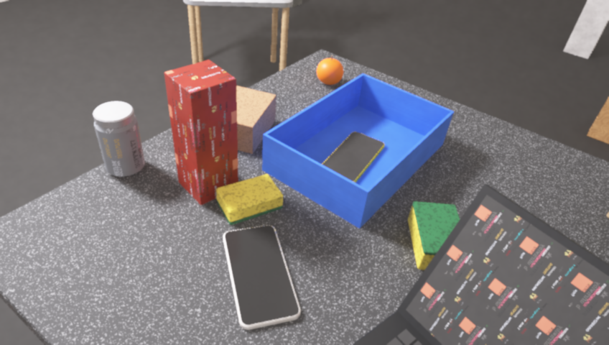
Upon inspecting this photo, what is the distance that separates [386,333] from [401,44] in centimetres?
243.7

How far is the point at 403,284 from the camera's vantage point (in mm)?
611

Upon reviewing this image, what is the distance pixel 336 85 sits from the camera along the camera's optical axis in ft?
3.342

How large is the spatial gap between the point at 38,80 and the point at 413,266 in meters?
2.067

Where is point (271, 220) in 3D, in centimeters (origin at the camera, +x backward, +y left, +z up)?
(-68.2, 5.0, -7.3)

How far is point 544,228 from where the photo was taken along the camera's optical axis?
18.34 inches

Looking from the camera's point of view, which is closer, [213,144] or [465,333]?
[465,333]

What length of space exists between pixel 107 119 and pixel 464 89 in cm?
205.0

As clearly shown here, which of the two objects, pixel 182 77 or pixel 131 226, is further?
pixel 131 226

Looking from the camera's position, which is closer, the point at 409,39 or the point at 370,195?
the point at 370,195

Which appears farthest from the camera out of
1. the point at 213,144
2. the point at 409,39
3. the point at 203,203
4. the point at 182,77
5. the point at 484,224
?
the point at 409,39

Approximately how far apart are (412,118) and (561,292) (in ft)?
1.611

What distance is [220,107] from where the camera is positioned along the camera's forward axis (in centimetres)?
61.3

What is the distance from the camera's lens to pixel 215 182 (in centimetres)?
68.9

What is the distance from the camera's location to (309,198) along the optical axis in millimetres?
725

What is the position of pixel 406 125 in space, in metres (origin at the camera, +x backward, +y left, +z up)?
(-0.900, -0.205, 0.094)

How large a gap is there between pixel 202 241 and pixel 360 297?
0.235m

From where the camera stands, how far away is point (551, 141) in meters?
0.914

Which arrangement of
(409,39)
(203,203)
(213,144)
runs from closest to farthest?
(213,144) → (203,203) → (409,39)

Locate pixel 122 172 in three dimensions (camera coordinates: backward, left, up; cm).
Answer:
(-71.6, 29.0, 0.1)

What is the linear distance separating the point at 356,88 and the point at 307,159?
29.1 centimetres

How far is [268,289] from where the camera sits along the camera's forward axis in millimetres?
577

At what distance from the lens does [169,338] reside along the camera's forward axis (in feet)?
1.721
